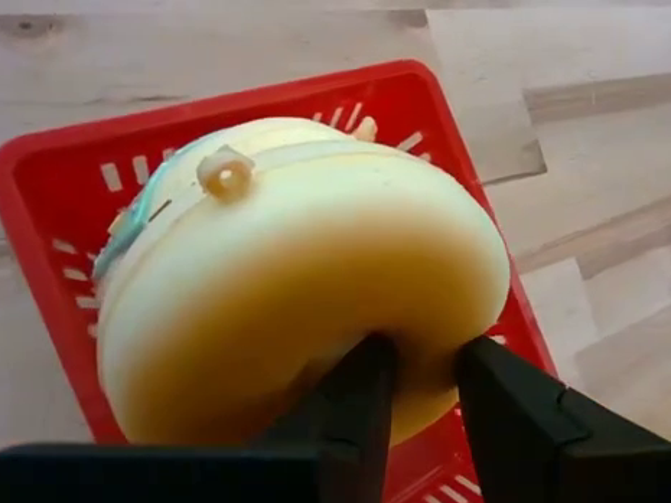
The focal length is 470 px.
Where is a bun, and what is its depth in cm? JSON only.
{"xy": [302, 274], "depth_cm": 7.3}
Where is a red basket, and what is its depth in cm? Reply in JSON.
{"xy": [35, 172], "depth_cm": 8.7}
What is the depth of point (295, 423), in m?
0.063
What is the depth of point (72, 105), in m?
0.148
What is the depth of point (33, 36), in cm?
14.6
